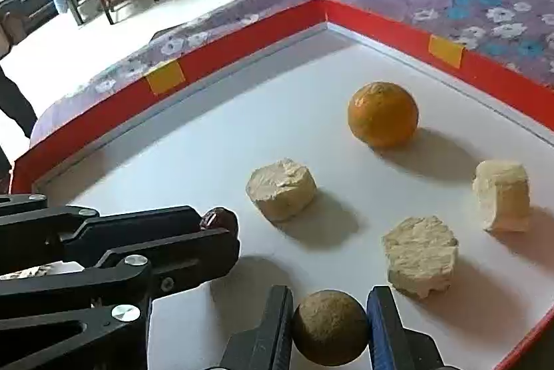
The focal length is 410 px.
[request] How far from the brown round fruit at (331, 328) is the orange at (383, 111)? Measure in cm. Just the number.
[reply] 11.1
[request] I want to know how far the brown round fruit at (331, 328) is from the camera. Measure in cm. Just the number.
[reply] 10.5
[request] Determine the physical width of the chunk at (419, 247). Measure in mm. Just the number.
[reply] 24
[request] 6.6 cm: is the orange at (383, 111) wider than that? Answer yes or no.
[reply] No.
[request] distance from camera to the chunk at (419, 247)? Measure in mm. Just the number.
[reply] 137
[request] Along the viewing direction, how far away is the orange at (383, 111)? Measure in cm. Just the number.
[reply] 18.4
